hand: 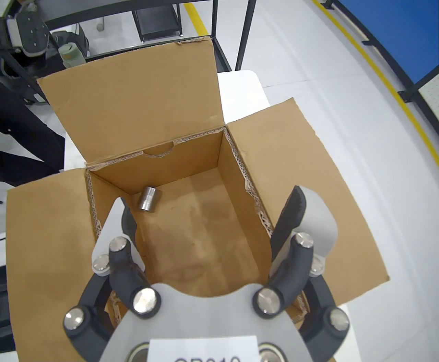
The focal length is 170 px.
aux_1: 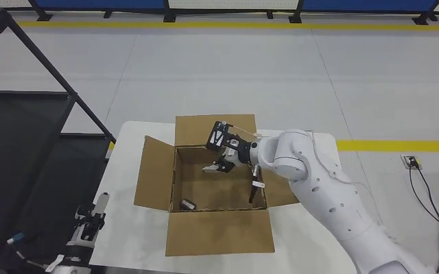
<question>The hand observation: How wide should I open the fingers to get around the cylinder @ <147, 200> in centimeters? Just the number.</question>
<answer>3.7</answer>
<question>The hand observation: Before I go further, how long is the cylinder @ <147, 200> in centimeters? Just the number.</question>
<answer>5.4</answer>
